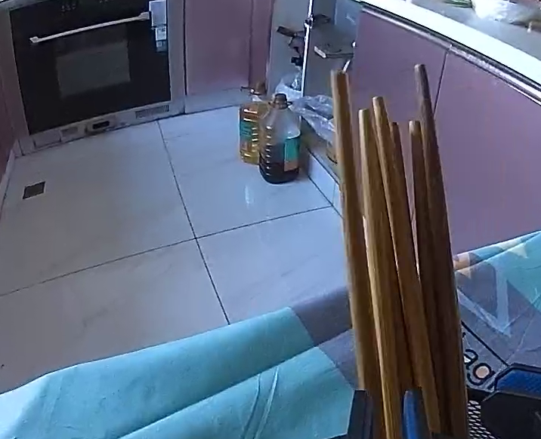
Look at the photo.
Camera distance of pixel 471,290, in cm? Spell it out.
Thirty-four centimetres.
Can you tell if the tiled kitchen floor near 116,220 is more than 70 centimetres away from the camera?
Yep.
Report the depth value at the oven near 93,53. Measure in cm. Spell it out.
One hundred ninety-nine centimetres.
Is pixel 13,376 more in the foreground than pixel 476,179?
Nope.
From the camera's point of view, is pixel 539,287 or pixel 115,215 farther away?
Pixel 115,215.
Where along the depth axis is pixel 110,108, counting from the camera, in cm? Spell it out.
Two hundred eighteen centimetres.
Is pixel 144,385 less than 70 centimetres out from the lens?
Yep.
